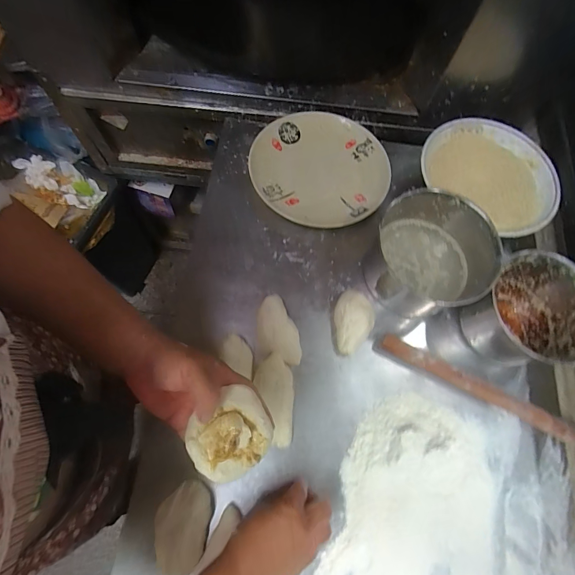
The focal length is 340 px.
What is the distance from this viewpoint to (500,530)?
454mm

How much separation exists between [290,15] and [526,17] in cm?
57.8

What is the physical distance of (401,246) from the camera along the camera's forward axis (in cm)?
55.5

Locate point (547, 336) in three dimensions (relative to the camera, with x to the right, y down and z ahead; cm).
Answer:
(40.6, 7.6, 53.8)

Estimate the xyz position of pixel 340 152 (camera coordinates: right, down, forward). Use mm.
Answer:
(99, -254, 645)

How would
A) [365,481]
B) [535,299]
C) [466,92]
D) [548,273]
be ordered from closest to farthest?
[365,481]
[548,273]
[535,299]
[466,92]

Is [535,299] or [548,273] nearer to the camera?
[548,273]

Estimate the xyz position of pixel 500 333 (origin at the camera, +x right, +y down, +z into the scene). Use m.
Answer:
(0.324, 0.071, 0.523)

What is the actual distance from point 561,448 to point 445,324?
0.750 ft

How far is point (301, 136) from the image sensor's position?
65.6 centimetres

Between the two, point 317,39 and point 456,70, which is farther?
point 317,39

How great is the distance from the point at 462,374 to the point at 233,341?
0.34m

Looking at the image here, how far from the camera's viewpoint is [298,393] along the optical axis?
1.647ft

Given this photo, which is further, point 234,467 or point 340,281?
point 340,281

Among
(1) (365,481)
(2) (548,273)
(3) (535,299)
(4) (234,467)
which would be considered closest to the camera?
(4) (234,467)

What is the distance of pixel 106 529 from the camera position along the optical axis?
1.09m

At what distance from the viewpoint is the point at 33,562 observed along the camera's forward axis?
0.46 metres

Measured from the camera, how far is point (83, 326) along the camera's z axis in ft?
1.06

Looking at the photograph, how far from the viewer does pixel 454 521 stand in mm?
454

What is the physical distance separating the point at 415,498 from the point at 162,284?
3.900 ft

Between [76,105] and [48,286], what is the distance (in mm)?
577

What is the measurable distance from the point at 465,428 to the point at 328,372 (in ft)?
0.69

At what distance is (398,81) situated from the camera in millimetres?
714
